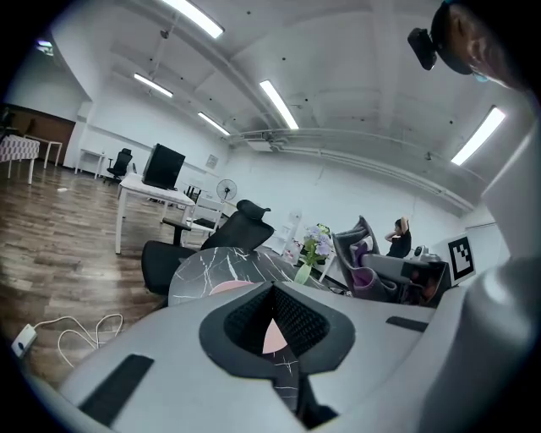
Q1. Determine whether point column 291, row 150 is positioned farther from the camera than point column 199, row 293.
A1. yes

Q2. From where this photo was taken, how far away is point column 232, row 150 in feet?
A2. 18.2 feet

Q3. Could you estimate how far point column 177, row 227 is from the camera in feet?
A3. 3.0 feet

